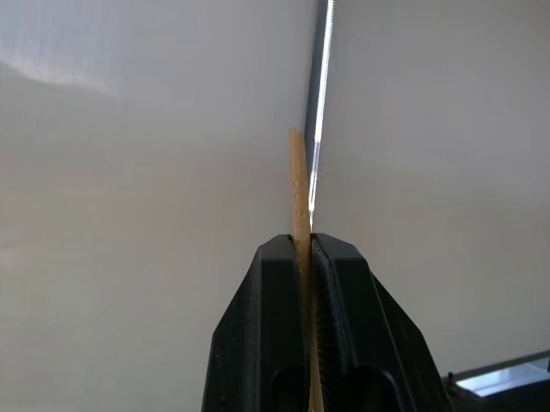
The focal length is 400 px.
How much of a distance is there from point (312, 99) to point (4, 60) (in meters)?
0.43

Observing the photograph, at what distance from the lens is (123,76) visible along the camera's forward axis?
20.22 inches

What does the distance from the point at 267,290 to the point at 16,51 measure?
52.4 cm

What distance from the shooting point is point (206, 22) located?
56.2 centimetres

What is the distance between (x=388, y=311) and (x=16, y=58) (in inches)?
21.03

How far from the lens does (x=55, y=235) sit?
489 mm

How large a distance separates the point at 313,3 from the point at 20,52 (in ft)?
1.43

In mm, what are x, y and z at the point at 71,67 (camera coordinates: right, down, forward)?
(-248, -169, 484)

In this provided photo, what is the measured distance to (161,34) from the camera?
20.98 inches

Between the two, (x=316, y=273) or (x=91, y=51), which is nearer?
(x=316, y=273)

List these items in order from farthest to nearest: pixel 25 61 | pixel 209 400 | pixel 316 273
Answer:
pixel 25 61
pixel 316 273
pixel 209 400

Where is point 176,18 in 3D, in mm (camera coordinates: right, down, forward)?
(-132, -253, 542)

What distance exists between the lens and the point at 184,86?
554 mm

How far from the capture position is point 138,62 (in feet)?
1.71

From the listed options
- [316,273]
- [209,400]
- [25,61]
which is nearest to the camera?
[209,400]

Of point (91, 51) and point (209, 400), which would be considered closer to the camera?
point (209, 400)

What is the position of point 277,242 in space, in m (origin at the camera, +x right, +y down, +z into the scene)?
(0.000, 0.008, 0.089)

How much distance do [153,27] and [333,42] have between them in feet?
0.98

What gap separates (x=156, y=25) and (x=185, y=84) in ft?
0.27

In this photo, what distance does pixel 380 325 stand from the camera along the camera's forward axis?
0.214ft

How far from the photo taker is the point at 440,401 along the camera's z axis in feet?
0.20

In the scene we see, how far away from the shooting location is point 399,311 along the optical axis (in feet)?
0.23
